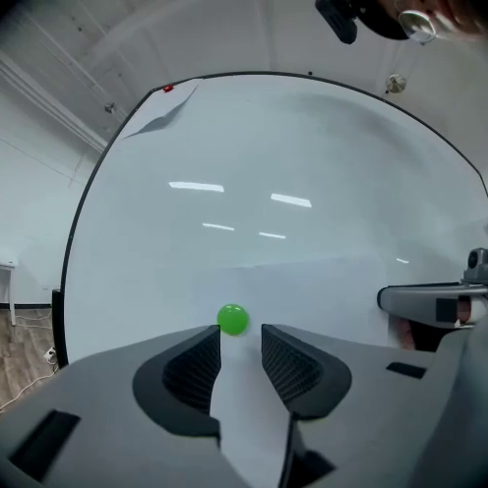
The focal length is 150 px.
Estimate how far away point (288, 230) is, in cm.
15.1
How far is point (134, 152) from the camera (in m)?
0.197
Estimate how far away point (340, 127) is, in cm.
16.9
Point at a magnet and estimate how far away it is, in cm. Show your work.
Pixel: (232, 318)
Edge pixels: (216, 320), (248, 320)
Size in pixels = 248 − 216 = 32 px
Actual size ≈ 3.1 cm
Depth = focal length × actual size / size in pixels = 150 × 3.1 / 32 = 14.5 cm
